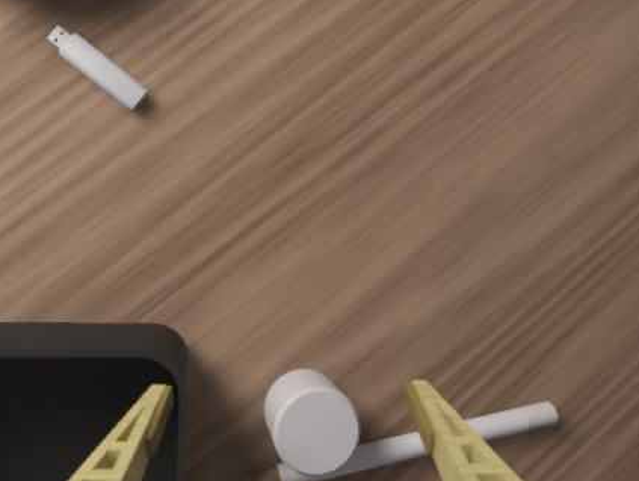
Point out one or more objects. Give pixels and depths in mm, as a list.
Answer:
- cylinder [311,422]: 196 mm
- plug [97,68]: 200 mm
- pen [405,446]: 226 mm

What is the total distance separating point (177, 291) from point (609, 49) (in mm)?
229

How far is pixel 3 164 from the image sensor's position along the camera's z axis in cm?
19.7

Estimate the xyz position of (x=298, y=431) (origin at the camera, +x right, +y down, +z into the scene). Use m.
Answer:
(-0.008, 0.070, 0.195)

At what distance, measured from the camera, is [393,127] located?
23.4 cm

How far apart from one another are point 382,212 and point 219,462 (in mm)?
126

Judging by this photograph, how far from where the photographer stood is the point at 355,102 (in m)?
0.230

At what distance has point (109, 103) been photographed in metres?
0.206

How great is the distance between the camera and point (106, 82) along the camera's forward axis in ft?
0.658

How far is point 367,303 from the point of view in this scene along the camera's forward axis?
0.761 ft

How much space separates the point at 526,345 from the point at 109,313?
0.184 m

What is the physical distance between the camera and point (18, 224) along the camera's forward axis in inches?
7.82

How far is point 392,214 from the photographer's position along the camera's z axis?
0.769ft

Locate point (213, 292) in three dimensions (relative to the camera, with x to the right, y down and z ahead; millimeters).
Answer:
(-44, 22, 217)
